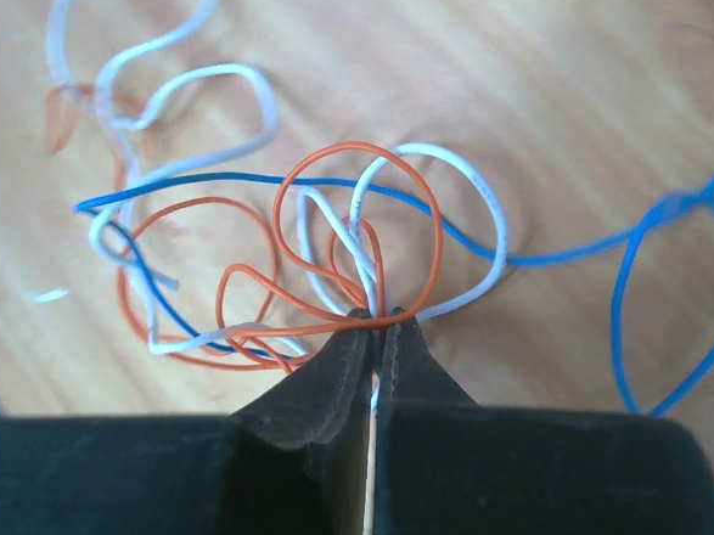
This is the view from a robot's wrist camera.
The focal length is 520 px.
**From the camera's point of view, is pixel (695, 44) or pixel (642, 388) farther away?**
Pixel (642, 388) is further.

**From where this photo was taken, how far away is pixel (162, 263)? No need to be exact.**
It's about 21 centimetres away.

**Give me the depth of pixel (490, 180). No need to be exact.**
That's 13 centimetres.

